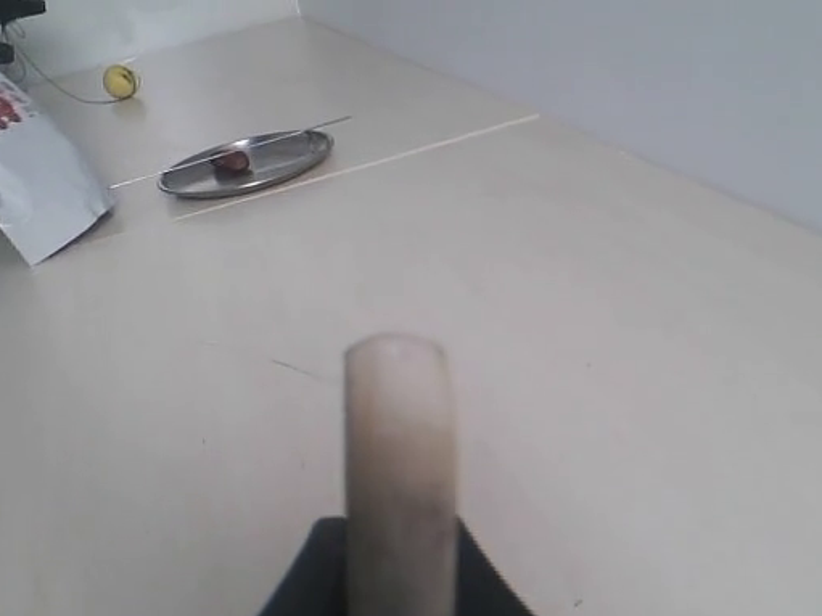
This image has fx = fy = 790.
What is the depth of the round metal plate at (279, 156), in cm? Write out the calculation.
Actual size ≈ 19.5 cm
Edges: (161, 189), (331, 142)
Apparent size = √((331 - 161)² + (189 - 142)²) = 176 px
Depth = focal length × actual size / apparent size = 790 × 19.5 / 176 = 87.5 cm
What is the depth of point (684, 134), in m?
0.623
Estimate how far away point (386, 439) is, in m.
0.078
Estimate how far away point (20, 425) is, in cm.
51.3
